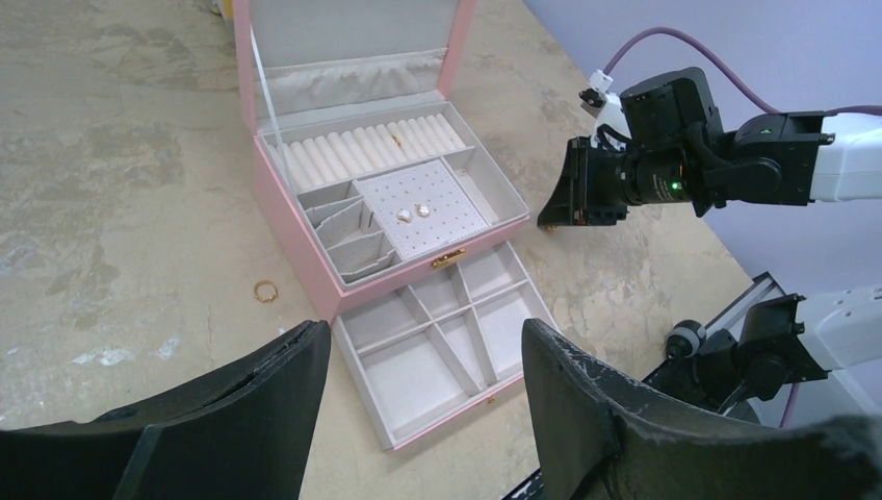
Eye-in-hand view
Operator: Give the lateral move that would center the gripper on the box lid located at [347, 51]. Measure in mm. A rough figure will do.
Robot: left: 85 mm
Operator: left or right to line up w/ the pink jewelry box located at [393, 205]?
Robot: left
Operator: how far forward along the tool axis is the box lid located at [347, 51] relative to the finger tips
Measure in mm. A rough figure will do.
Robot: around 338 mm
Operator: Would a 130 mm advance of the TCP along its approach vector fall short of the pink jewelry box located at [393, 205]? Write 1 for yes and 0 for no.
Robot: 1
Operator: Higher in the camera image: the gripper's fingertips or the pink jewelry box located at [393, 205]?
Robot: the pink jewelry box located at [393, 205]
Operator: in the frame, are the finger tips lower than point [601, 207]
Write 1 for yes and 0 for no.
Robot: 1
